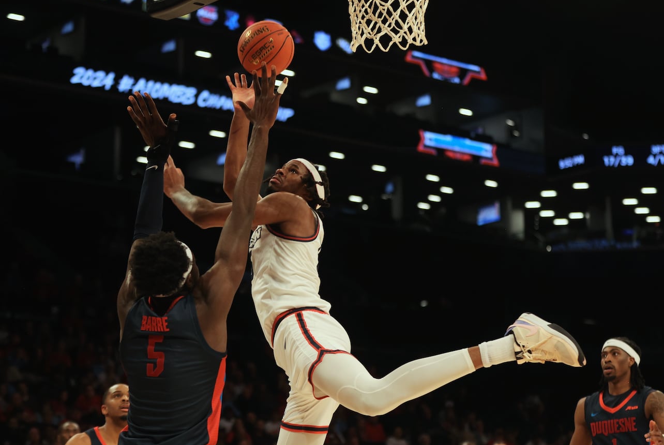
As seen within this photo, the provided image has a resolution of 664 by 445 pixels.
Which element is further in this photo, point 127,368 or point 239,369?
point 239,369

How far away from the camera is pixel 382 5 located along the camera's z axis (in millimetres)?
6848

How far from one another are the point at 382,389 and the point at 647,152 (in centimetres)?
2545

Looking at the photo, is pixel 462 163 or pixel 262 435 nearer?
pixel 262 435

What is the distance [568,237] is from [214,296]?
27.9 m

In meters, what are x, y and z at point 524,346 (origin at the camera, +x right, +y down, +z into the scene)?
(1.03, 0.66, 4.77)

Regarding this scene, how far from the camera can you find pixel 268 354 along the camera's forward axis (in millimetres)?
19899

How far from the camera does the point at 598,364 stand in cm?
2518

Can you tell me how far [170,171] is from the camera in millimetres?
5158

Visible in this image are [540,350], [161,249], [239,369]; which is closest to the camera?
[161,249]

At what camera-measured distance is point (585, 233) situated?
30.4m

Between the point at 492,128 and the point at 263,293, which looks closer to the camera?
the point at 263,293

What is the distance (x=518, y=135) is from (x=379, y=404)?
28.3 metres

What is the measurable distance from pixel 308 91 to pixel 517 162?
743 cm

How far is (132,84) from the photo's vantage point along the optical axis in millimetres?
21912

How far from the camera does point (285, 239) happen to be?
546cm

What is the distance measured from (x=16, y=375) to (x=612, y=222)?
23.9 meters

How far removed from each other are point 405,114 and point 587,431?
77.3ft

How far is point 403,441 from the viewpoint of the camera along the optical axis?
644 inches

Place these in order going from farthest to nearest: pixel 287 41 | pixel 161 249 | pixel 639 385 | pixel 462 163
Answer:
pixel 462 163 > pixel 639 385 > pixel 287 41 > pixel 161 249

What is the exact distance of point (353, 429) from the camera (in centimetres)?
1599

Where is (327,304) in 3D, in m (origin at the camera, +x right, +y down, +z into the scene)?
(-0.03, 0.50, 5.44)

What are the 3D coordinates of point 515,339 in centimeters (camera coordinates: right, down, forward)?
(99, 63, 479)
